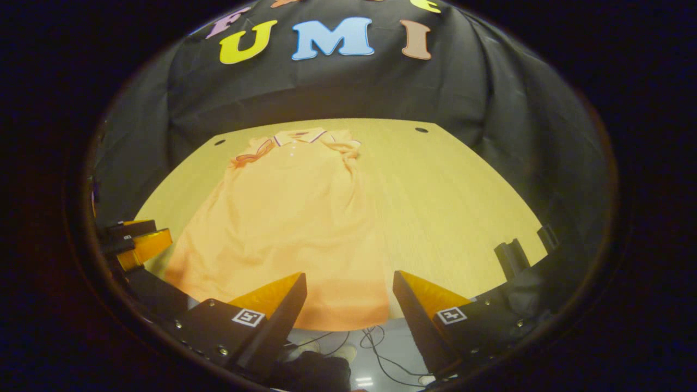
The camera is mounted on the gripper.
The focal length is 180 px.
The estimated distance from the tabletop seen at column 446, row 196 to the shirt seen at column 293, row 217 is 293 mm.
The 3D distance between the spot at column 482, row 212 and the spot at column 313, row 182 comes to 356 mm.
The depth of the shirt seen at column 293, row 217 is 269 mm.
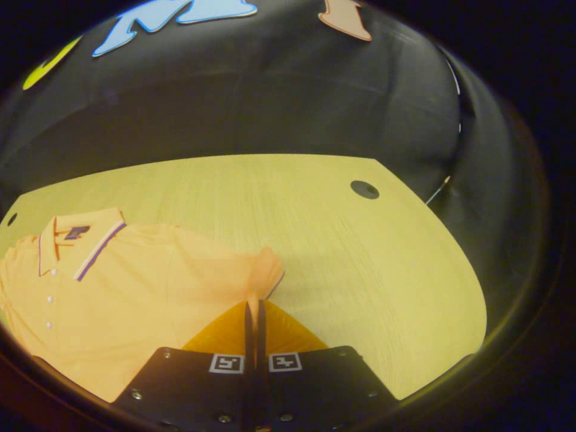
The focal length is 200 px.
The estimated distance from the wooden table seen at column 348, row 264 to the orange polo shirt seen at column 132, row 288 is 216 mm.
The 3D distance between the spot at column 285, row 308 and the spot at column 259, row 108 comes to 345 mm.
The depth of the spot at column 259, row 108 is 293 mm.
